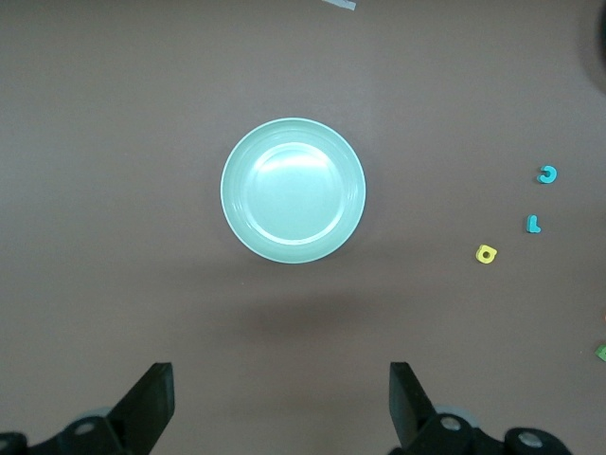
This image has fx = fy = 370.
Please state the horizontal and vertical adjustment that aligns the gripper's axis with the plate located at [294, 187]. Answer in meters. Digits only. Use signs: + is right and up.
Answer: [-0.01, 0.09]
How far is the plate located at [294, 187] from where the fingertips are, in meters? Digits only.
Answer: 0.38
